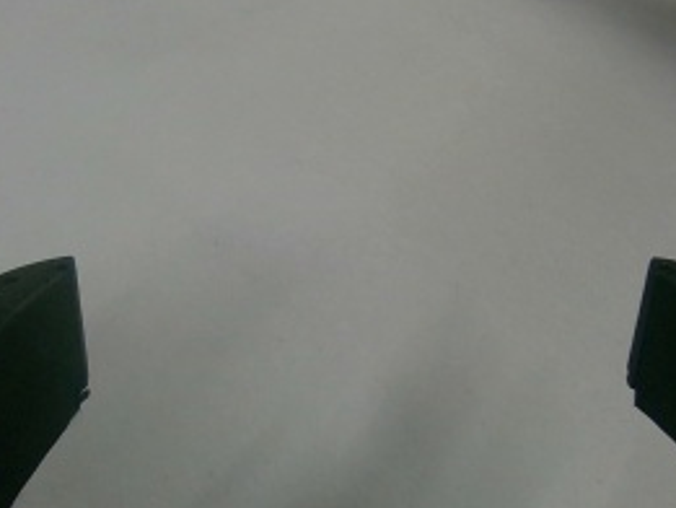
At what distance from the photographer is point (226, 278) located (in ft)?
0.575

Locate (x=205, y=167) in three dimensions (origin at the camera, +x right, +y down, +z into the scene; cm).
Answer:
(-4.9, -3.2, 20.4)

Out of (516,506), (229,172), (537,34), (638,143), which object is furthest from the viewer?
(537,34)

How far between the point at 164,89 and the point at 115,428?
14.2 cm

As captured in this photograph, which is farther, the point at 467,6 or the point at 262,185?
the point at 467,6

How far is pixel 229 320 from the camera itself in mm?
166

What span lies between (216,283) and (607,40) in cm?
29.7

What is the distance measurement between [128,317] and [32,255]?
3.7 cm

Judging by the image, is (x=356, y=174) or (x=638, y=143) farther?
(x=638, y=143)

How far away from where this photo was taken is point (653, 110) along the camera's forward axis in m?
0.302

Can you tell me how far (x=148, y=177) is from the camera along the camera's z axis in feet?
0.638

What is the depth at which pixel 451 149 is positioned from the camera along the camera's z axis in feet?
0.797

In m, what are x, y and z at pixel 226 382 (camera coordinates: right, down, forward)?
(-0.031, 0.035, 0.154)

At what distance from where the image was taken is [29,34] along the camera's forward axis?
0.754 ft

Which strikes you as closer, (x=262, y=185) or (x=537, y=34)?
(x=262, y=185)

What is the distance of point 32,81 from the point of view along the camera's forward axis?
21.2 centimetres

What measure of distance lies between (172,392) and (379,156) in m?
0.126

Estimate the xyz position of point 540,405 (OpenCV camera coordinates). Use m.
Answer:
(0.060, 0.045, 0.173)

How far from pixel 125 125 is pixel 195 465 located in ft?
0.429

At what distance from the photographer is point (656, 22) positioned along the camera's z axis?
38.0 centimetres

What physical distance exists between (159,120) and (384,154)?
0.091 m

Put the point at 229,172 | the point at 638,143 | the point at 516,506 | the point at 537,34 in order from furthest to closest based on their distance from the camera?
the point at 537,34 → the point at 638,143 → the point at 229,172 → the point at 516,506

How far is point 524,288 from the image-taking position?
20.2 cm
